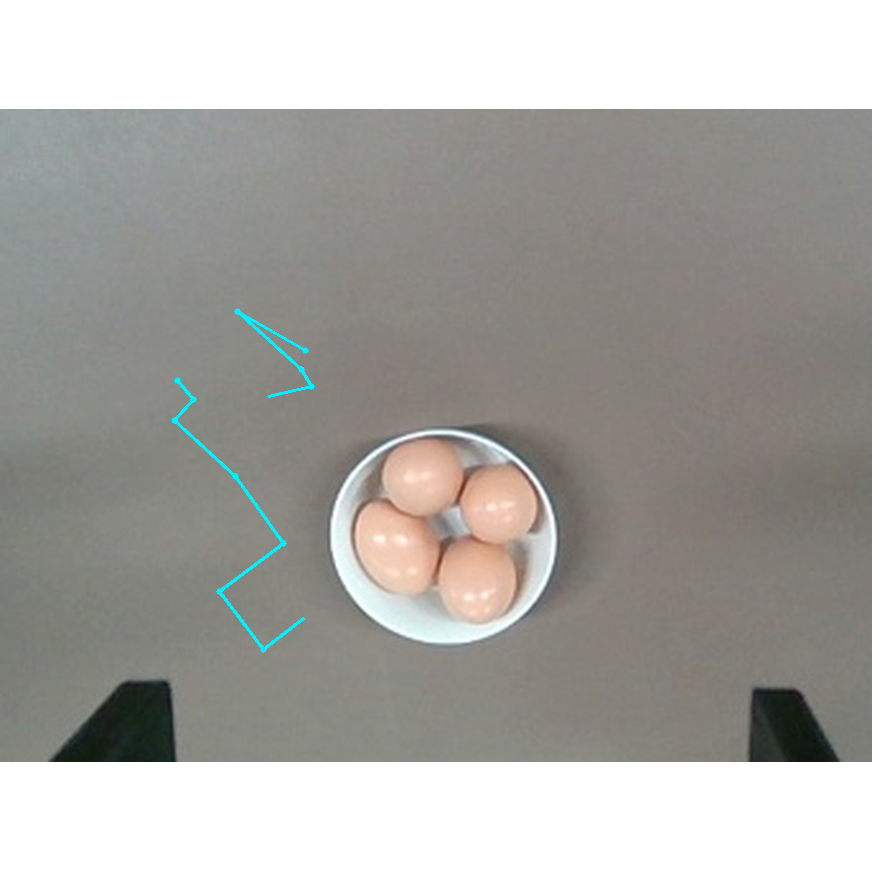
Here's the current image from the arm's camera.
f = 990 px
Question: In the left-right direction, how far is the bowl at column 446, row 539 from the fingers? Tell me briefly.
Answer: Best guess: 3.4 cm left.

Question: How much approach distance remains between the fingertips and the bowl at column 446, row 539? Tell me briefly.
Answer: Roughly 36.7 cm ahead of the tips.

